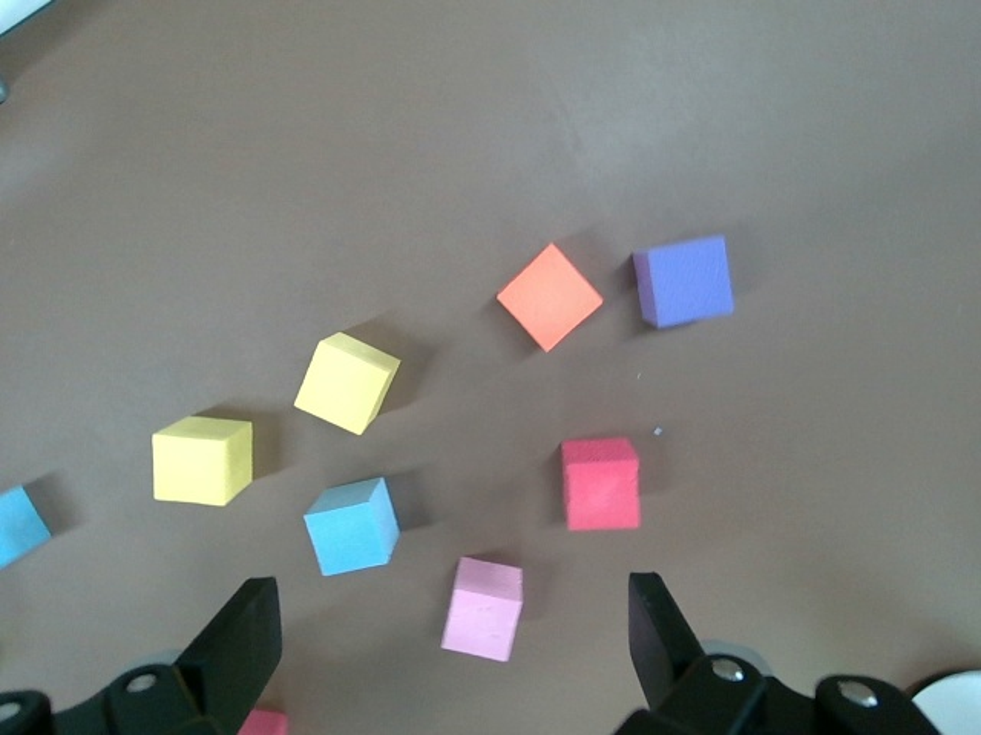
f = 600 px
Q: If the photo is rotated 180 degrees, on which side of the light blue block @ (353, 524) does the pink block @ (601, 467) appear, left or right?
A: Left.
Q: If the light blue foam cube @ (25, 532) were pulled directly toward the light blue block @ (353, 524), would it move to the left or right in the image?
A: Right.
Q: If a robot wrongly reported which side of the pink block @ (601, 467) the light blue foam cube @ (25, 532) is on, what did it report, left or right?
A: Right.
